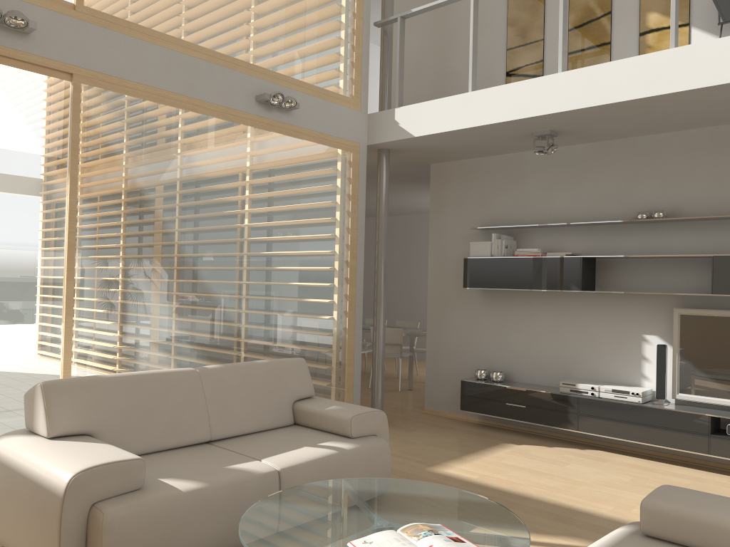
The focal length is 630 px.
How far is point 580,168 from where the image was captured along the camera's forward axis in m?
5.77

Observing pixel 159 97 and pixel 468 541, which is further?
pixel 159 97

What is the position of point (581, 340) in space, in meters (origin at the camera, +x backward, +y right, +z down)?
(-5.71, 1.95, 0.61)

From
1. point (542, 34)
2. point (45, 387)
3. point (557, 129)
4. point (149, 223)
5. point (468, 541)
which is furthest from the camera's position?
point (542, 34)

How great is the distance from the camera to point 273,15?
204 inches

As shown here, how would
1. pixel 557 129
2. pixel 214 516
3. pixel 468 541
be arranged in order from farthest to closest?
pixel 557 129
pixel 214 516
pixel 468 541

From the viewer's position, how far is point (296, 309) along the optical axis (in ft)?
17.7

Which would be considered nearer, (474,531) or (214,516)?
(474,531)

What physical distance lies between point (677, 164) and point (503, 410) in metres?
2.61

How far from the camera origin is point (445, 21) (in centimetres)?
682

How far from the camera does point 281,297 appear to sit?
5.27 meters

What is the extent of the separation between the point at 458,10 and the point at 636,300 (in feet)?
11.7

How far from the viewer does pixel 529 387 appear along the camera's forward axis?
5.78 meters

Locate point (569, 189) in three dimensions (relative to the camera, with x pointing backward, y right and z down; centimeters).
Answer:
(-583, 189, -77)

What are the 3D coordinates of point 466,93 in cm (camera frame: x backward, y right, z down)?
(-531, 85, -151)

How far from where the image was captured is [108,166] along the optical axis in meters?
4.16

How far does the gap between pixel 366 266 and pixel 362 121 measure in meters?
6.71

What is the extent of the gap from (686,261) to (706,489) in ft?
5.87

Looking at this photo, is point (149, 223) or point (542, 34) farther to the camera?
point (542, 34)

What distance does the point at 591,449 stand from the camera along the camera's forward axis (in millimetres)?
5417

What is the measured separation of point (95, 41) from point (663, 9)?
449 centimetres

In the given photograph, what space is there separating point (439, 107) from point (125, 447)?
374cm

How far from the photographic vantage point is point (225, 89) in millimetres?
4839
